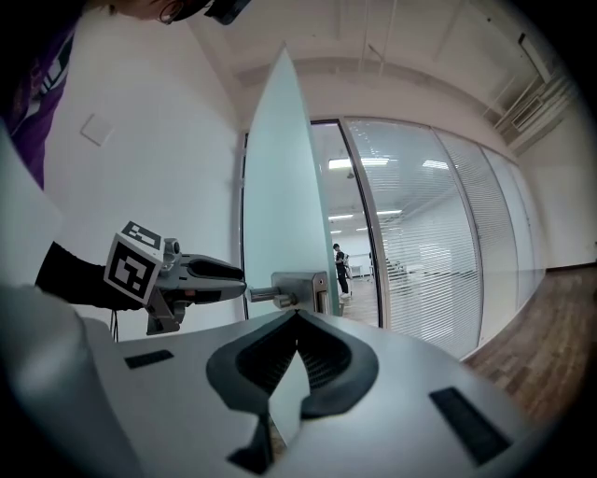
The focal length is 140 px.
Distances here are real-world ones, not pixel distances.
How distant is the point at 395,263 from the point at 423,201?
0.56 m

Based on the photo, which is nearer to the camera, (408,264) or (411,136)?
(408,264)

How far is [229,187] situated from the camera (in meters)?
0.96

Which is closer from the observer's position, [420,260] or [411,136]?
[420,260]

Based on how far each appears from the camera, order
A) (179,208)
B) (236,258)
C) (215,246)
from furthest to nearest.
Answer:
(236,258), (215,246), (179,208)

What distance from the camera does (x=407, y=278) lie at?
78.0 cm

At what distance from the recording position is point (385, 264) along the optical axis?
0.80 m

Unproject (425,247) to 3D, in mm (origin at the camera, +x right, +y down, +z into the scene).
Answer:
(903, 52, 795)

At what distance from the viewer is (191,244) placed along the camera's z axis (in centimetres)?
58.0

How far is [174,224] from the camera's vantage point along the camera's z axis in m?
0.49

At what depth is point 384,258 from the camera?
80.7 cm

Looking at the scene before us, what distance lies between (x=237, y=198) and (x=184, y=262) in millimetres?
951

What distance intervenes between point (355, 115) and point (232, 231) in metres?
1.57

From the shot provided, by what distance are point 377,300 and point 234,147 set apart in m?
1.58

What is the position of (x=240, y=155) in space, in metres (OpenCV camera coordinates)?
(-0.509, -0.752, 1.087)

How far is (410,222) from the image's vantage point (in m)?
0.84

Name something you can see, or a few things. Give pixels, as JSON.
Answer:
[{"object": "person", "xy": [338, 266]}]

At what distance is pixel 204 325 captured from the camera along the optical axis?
1.862 ft
